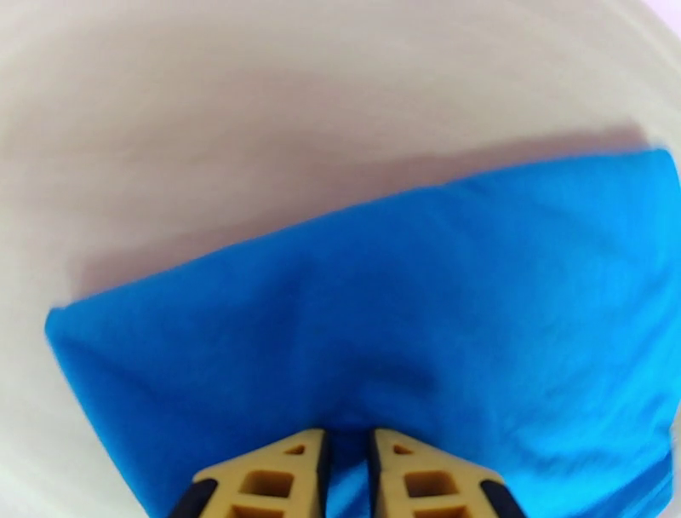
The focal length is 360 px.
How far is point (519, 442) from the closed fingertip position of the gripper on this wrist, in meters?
0.053

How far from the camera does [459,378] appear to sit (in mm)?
89

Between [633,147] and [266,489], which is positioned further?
[633,147]

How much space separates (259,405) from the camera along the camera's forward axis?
0.086m

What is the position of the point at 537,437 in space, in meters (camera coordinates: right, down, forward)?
(0.063, 0.056, 0.093)

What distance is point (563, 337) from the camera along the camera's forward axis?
9.2cm

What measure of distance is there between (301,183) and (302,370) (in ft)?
0.153

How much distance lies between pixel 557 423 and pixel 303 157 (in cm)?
11.4

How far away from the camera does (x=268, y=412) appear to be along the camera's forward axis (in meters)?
0.086

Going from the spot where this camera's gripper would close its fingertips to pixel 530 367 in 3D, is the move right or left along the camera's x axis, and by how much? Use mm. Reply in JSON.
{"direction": "right", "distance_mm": 52}

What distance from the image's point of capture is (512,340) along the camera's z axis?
0.297ft

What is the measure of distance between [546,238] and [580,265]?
1.6cm

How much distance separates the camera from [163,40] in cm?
8.1

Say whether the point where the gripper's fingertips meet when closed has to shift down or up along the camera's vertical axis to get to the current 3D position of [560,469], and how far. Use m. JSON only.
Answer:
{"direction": "down", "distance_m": 0.028}

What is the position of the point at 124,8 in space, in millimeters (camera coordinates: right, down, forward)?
(-77, -89, 77)

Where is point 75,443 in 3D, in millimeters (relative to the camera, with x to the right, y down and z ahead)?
(-94, 62, 83)

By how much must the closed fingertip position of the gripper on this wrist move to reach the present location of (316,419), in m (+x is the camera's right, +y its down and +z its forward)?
(-0.010, -0.008, -0.003)

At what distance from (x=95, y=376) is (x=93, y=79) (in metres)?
0.092

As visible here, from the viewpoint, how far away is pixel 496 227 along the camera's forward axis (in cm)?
8.8

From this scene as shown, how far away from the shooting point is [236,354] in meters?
0.084

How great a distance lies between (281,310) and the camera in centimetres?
8.4

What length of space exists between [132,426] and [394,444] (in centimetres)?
7.4

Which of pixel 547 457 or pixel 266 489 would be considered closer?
pixel 266 489

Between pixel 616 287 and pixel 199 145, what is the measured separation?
13.7cm
